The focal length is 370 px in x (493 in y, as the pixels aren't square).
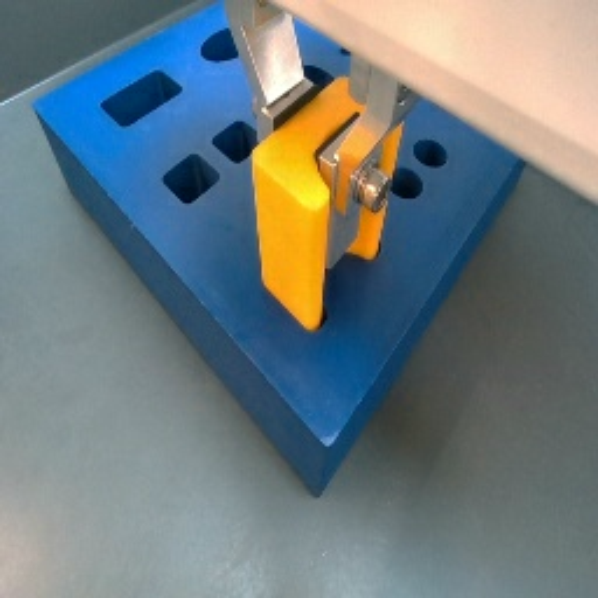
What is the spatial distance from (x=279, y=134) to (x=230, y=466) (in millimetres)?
112

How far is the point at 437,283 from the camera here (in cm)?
15.8

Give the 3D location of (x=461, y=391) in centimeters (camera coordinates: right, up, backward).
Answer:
(8.8, -3.6, -18.9)

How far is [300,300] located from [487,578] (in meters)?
0.12

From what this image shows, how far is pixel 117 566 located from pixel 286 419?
0.09 meters

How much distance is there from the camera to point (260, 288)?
0.504ft

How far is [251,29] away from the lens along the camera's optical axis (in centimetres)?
11.5

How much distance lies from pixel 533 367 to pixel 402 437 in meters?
0.08

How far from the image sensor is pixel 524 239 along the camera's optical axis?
0.24 metres

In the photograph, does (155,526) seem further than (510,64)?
Yes

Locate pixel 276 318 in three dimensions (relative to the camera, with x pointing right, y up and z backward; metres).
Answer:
(-0.006, -0.006, -0.147)

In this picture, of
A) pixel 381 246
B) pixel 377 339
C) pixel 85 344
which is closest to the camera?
pixel 377 339

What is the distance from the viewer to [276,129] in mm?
125

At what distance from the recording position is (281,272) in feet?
0.46

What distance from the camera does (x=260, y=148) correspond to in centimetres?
12.1

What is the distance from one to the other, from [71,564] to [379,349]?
14.2cm

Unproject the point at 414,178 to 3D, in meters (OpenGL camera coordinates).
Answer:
(0.065, 0.048, -0.192)

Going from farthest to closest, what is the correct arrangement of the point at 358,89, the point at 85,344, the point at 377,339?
1. the point at 85,344
2. the point at 377,339
3. the point at 358,89

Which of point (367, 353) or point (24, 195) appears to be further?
point (24, 195)

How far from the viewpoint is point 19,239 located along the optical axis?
230 mm

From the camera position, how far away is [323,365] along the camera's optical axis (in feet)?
0.45

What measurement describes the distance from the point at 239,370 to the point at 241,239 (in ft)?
0.15

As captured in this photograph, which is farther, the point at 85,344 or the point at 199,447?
the point at 85,344
